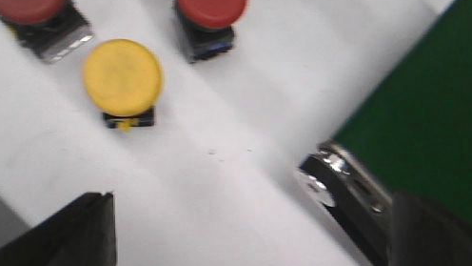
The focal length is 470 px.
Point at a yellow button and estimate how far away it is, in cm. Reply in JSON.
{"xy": [123, 73], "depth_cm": 22.8}
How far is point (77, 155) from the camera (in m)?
0.29
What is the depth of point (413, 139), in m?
0.26
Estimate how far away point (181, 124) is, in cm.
30.4
